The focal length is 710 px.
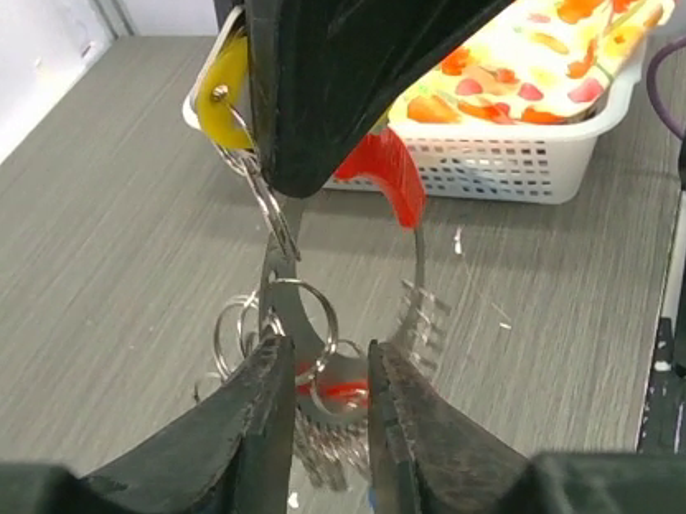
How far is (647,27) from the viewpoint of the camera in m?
0.470

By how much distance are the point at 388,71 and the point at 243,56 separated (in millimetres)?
27

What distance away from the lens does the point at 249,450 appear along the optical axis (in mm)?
85

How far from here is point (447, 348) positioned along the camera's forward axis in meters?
0.497

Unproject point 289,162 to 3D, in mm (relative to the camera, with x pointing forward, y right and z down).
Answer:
(133, -10, -18)

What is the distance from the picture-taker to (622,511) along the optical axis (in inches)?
1.29

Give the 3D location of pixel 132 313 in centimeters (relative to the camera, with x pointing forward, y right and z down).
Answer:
(59.6, -17.7, 4.8)

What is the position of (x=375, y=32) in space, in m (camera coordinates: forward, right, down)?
(0.122, 0.005, -0.038)

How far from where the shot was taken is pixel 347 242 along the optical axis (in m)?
0.588

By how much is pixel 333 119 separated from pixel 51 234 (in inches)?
25.04

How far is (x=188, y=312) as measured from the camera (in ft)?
1.910

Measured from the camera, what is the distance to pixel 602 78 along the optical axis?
1.588 feet

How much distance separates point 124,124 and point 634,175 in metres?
0.539

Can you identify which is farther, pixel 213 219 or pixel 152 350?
pixel 213 219

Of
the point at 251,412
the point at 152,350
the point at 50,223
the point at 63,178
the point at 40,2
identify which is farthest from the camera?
the point at 40,2

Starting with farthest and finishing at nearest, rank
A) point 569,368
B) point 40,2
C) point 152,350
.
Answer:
point 40,2
point 152,350
point 569,368

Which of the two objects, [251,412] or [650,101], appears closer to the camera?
[251,412]

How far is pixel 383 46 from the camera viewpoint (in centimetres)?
12.6

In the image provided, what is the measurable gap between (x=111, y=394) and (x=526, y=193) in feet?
1.163

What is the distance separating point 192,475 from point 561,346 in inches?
17.02

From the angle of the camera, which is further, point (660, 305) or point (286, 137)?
point (660, 305)

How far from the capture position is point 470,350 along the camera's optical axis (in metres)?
0.491
